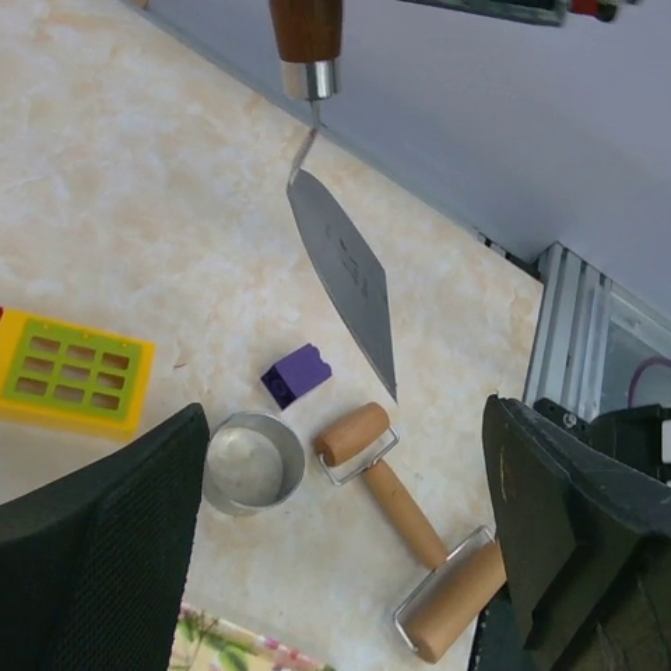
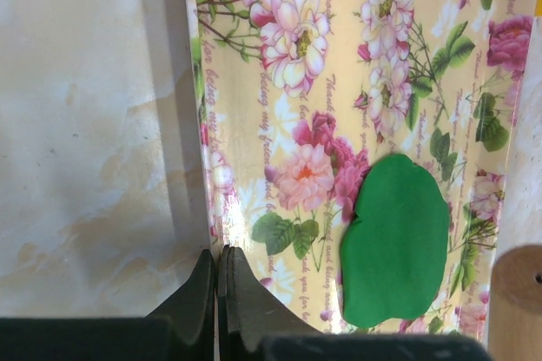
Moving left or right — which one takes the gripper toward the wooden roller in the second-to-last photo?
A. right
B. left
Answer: A
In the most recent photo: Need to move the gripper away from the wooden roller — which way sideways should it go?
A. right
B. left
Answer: B
